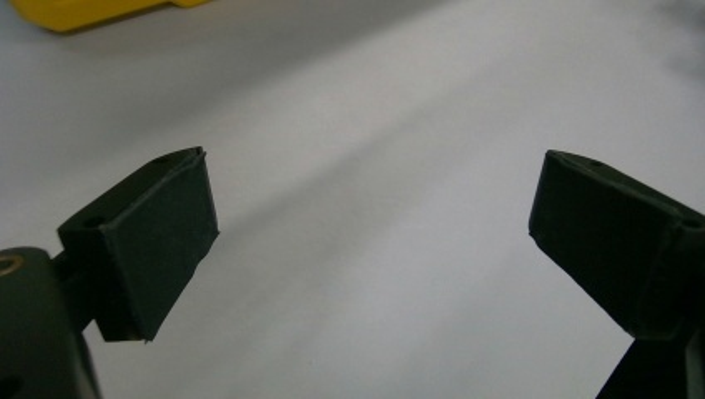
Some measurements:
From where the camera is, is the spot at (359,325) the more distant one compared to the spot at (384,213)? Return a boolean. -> False
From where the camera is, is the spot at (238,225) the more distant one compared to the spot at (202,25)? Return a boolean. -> False
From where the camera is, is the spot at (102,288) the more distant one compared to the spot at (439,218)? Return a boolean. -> False
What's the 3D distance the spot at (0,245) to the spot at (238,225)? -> 3.7 inches.
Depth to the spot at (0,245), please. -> 5.9 inches.
